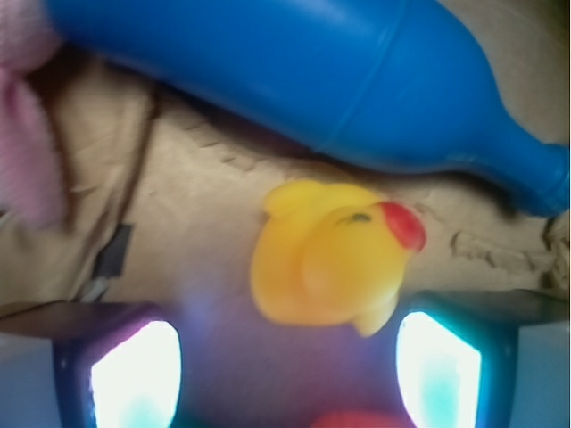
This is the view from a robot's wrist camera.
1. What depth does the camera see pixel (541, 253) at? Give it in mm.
Depth: 70 millimetres.
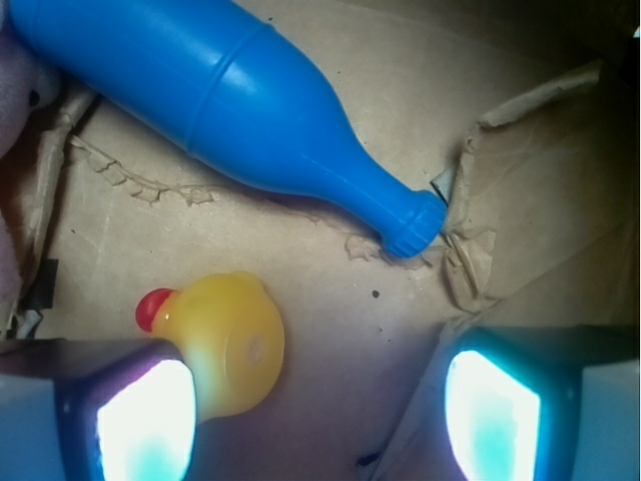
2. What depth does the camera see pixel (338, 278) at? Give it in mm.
Depth: 90 millimetres.
